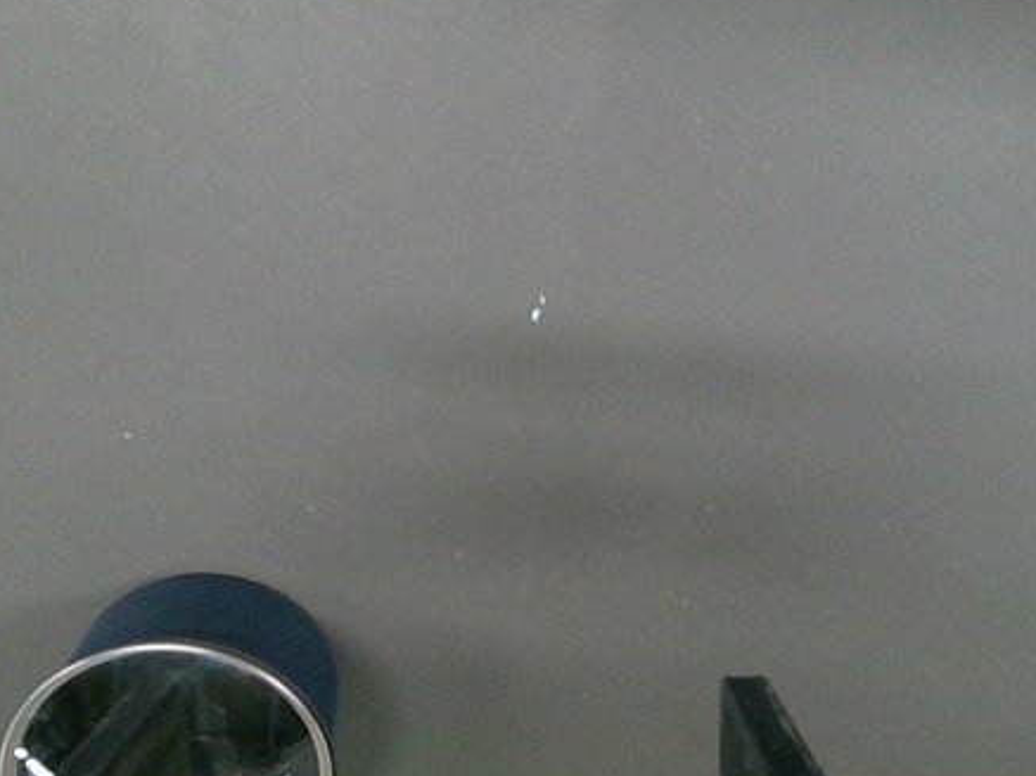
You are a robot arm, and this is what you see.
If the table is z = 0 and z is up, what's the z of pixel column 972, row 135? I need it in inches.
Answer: 0.0
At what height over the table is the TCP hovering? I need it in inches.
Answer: 14.4
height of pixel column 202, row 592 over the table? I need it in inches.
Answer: 0.6
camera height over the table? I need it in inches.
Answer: 19.8
